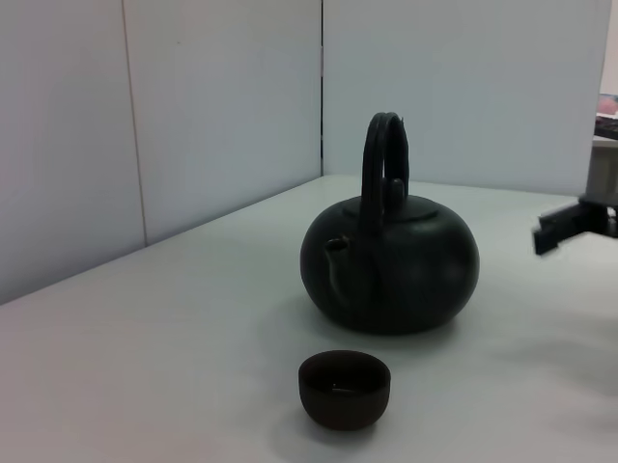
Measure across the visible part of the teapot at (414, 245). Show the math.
Actual span ≈ 11.5 cm
Endpoints: (339, 202), (476, 282)
Span in the image = √((476 − 339)² + (282 − 202)²) = 159 px
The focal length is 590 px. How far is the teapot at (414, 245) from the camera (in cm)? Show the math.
Distance = focal length × actual span / span in the image = 590 × 11.5 / 159 = 42.7 cm
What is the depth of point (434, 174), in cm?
91.3
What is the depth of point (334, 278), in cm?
36.9
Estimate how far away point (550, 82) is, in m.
0.80
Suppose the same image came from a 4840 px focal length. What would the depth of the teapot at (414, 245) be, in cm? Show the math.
Distance = focal length × actual span / span in the image = 4840 × 11.5 / 159 = 350.1 cm
